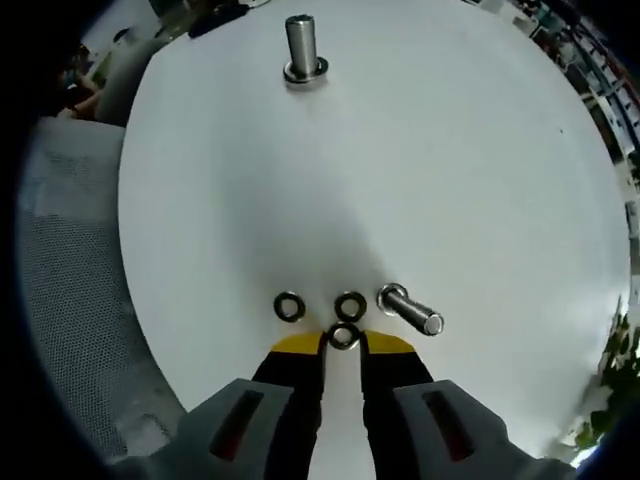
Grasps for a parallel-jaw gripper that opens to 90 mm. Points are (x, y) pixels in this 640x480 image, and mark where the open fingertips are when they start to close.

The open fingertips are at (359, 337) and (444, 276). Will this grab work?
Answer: Yes

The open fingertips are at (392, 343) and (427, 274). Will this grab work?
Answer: Yes

